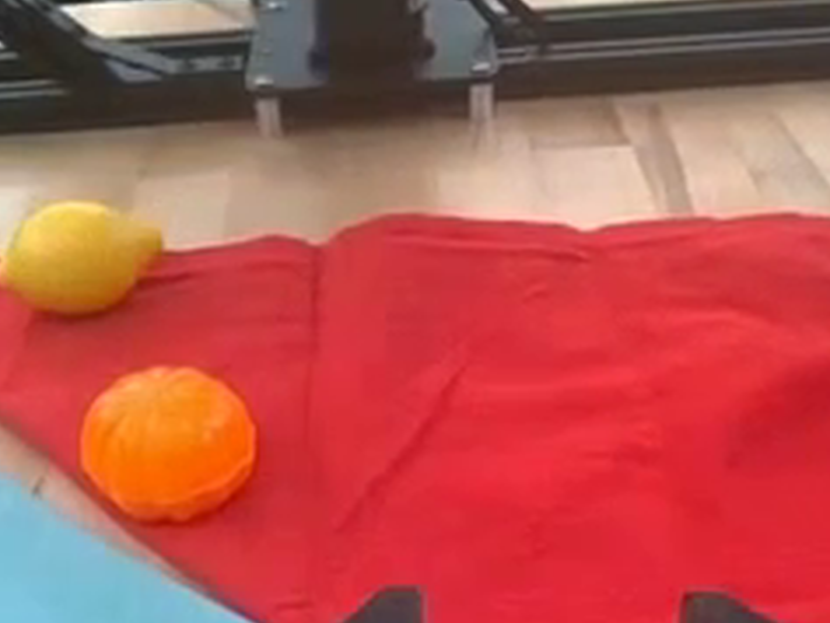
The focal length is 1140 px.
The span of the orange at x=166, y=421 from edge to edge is 0.053 meters.
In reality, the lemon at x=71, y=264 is 0.046 meters wide.
